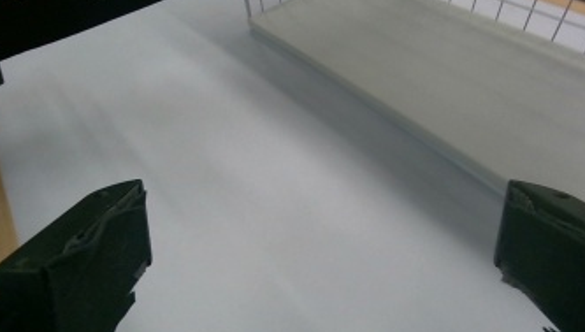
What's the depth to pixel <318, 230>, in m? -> 0.242 metres
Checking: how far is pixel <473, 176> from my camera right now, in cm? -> 25.3 centimetres
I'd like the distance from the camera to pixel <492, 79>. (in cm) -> 29.2 centimetres
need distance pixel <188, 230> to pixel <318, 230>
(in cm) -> 8.6 centimetres
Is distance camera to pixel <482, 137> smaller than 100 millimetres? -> No
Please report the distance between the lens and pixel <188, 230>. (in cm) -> 25.2 centimetres
